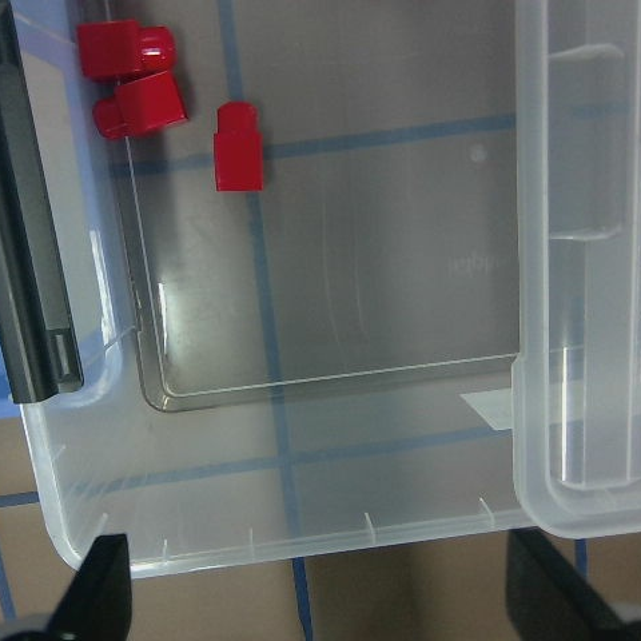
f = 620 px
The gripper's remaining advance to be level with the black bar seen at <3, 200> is 11.7 cm.
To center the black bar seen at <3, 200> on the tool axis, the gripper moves 12.6 cm to the left and 9.7 cm up.
